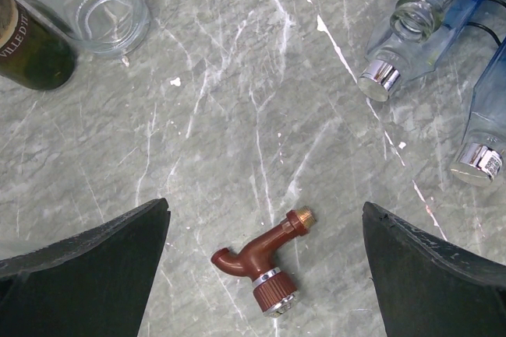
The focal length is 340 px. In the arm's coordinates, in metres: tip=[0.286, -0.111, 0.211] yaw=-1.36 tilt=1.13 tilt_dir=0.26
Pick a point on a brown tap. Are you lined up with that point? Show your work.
Brown tap: at (250, 264)
Going straight down, the gripper lands at: (289, 232)
Gap right in the image: about -0.037 m
Gap up in the image: about -0.030 m
Image right, in the arm's axes = (cos(yaw), sin(yaw)) = (cos(-1.36), sin(-1.36)) = (0.209, -0.978)
Image up, in the arm's axes = (-sin(yaw), cos(yaw)) = (0.978, 0.209)
Move = gap right * image right + gap up * image up = -0.037 * (0.209, -0.978) + (-0.030) * (0.978, 0.209) = (-0.037, 0.030) m
Target = tip + move = (0.286, -0.111) + (-0.037, 0.030) = (0.249, -0.081) m
Length of the move = sqrt((-0.037)^2 + 0.030^2) = 0.048 m
Lined up (within 0.02 m)? 0.048 >= 0.02, so no
